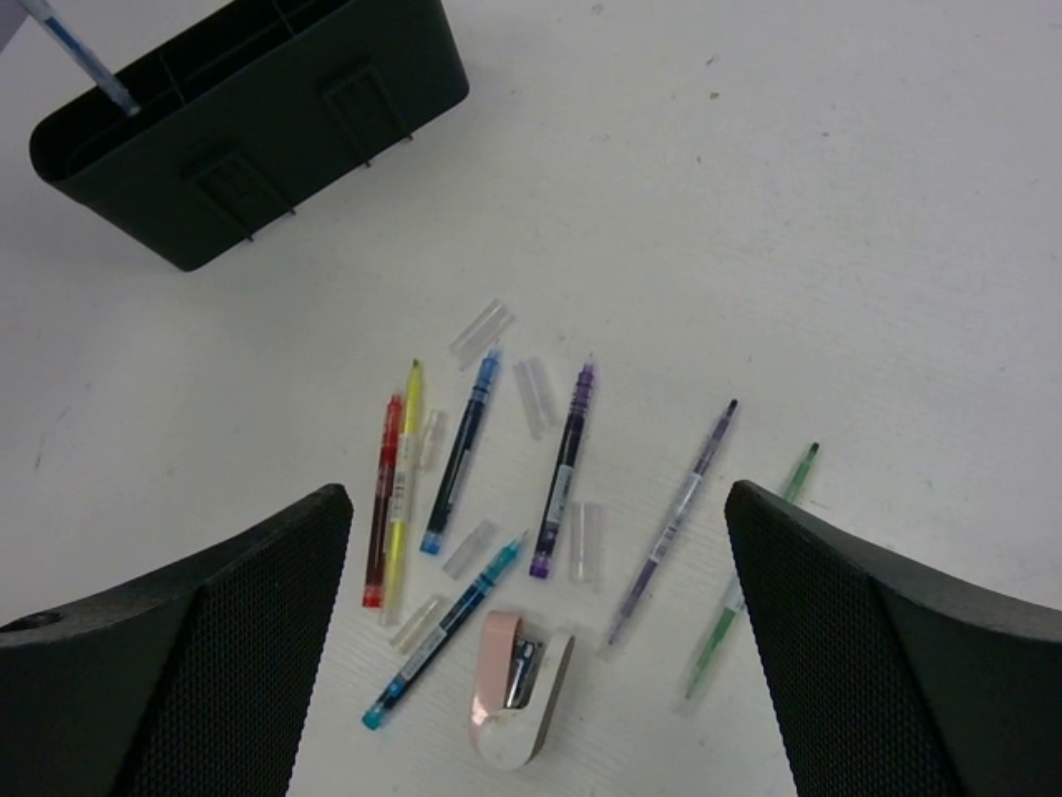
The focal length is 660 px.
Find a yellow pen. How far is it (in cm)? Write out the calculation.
Location: (407, 444)
Opposite edges: (387, 624), (416, 361)
Size in the image = √((416 − 387)² + (624 − 361)²) = 265 px
Actual size ≈ 14.4 cm
Distance = focal length × actual size / size in the image = 660 × 14.4 / 265 = 35.9 cm
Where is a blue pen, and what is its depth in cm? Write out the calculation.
Location: (506, 557)
Opposite edges: (367, 724), (527, 531)
Size in the image = √((527 − 367)² + (724 − 531)²) = 251 px
Actual size ≈ 12.2 cm
Distance = focal length × actual size / size in the image = 660 × 12.2 / 251 = 32.1 cm
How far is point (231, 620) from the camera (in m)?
0.094
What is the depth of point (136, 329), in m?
0.424
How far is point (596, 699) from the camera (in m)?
0.310
